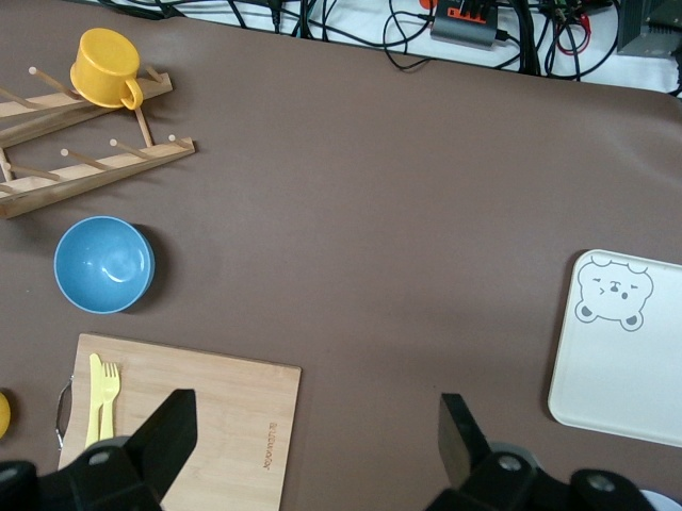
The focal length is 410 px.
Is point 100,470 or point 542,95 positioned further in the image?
point 542,95

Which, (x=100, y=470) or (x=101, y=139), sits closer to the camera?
(x=100, y=470)

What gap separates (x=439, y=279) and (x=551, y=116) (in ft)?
0.98

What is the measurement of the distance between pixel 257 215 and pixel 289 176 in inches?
2.99

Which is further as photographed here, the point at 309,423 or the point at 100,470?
the point at 309,423

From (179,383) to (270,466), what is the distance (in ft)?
0.59

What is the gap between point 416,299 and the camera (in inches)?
24.31

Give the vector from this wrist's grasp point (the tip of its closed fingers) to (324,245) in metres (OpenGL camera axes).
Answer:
(-0.019, 0.084, -0.453)

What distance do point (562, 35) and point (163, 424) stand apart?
2.449ft

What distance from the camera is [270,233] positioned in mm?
617

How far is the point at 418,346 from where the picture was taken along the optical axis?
24.29 inches

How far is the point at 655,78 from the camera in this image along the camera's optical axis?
0.63 m

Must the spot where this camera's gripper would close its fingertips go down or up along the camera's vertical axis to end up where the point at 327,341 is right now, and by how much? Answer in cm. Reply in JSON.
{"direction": "down", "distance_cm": 5.9}

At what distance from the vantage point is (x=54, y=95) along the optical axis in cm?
57.2

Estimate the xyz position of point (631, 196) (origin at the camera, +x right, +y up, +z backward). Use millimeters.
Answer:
(434, 96, -619)

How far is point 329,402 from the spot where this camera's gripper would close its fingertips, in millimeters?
476

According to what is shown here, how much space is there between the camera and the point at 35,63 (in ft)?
2.03

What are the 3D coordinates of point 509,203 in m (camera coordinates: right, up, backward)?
(0.249, 0.085, -0.618)

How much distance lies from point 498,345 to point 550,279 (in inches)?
4.99

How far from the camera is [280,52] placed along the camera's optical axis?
619 millimetres

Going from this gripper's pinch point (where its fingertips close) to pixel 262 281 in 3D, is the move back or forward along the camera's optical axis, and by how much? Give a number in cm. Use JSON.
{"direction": "forward", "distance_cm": 45.3}

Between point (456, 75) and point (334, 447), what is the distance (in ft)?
1.94

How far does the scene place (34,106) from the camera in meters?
0.56

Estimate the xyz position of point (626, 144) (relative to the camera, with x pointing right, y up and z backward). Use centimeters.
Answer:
(42.6, 17.5, -61.9)

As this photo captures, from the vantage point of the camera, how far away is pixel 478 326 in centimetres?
61.8
